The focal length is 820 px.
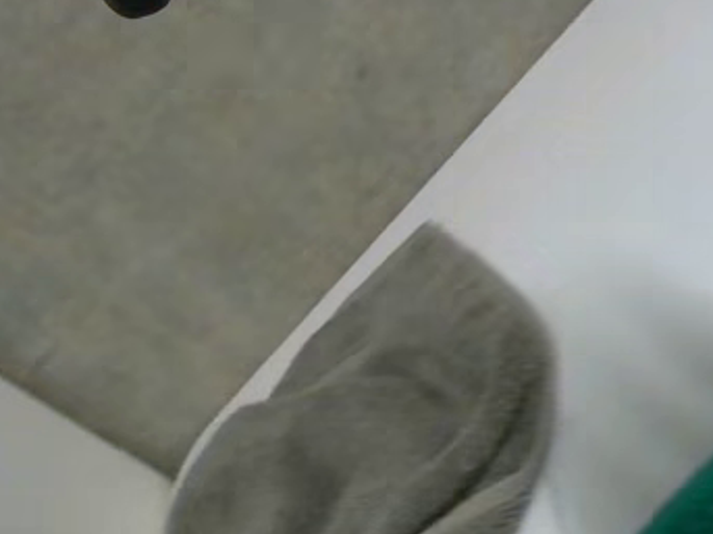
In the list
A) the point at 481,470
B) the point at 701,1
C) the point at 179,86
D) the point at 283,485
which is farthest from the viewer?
the point at 179,86

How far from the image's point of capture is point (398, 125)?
65.4cm

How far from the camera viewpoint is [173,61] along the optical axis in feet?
2.01

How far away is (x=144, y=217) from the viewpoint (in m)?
0.65

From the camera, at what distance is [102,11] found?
596 millimetres

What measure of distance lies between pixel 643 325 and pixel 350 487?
15.1cm

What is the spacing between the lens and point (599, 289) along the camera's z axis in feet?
1.23

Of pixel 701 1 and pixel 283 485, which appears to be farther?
pixel 701 1

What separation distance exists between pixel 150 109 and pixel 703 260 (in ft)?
1.42

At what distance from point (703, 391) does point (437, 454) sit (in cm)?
11.9

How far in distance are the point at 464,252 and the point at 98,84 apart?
30.0 centimetres

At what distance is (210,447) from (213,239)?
9.66 inches

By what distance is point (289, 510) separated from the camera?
39.5 centimetres

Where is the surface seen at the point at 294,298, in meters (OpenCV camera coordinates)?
(-0.050, 0.025, 0.690)

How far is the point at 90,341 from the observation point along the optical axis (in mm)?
678

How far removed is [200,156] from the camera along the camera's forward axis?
0.64 m

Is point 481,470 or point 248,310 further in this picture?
point 248,310

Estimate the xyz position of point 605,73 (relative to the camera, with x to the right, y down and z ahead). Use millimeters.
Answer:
(167, -129, 523)

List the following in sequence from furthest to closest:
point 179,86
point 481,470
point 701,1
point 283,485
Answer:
point 179,86
point 701,1
point 283,485
point 481,470

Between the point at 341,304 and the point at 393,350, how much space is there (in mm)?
170

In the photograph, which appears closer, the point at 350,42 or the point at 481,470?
the point at 481,470

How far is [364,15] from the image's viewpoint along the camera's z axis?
0.62 meters

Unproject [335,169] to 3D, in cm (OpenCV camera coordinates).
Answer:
(-1.6, -7.9, 65.9)
